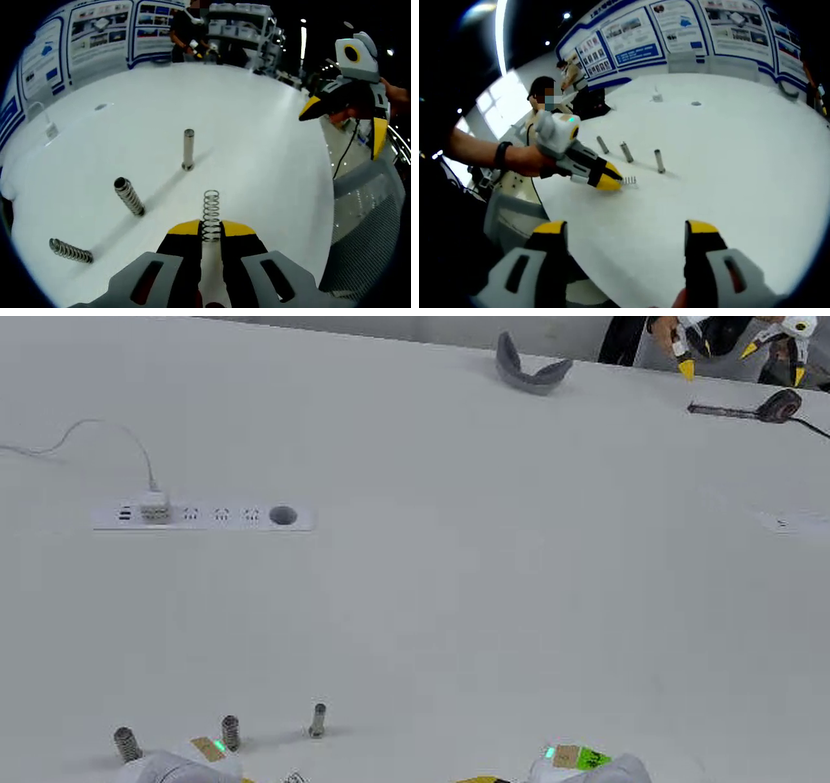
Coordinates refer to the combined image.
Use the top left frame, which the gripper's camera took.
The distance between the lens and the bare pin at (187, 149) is 15.6 centimeters.
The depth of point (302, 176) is 20.2 centimeters.
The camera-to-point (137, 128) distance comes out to 23.2 centimeters.
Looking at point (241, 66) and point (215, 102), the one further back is point (241, 66).
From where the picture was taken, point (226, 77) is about 67.4 centimeters away.
